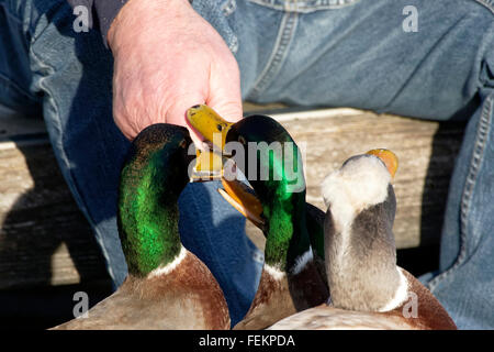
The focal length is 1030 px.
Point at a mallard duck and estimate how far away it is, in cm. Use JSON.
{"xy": [278, 216], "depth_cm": 90.5}
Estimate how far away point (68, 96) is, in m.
1.135
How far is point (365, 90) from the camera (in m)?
1.248
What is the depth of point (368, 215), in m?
0.844
